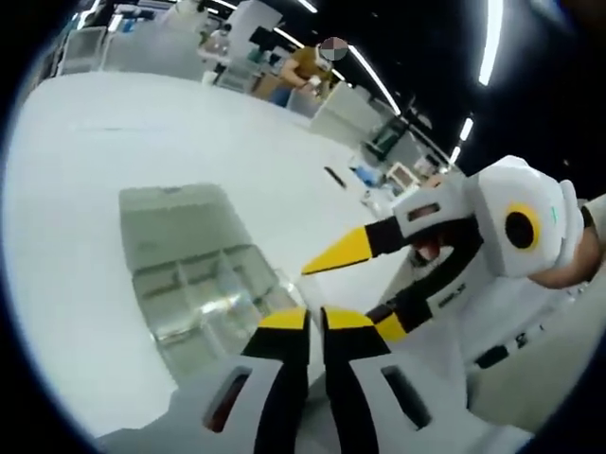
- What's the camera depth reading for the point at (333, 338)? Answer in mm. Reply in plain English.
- The distance from the camera to the point at (333, 338) is 72 mm.
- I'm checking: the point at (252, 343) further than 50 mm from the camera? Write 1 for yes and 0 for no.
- 1
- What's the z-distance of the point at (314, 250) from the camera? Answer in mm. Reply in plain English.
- From the lens, the point at (314, 250) is about 393 mm away.
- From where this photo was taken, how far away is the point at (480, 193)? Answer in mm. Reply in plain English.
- The scene depth at the point at (480, 193) is 91 mm.
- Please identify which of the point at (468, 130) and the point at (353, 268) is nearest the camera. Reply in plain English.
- The point at (468, 130) and the point at (353, 268) differ in depth, and the closer of them is the point at (353, 268).
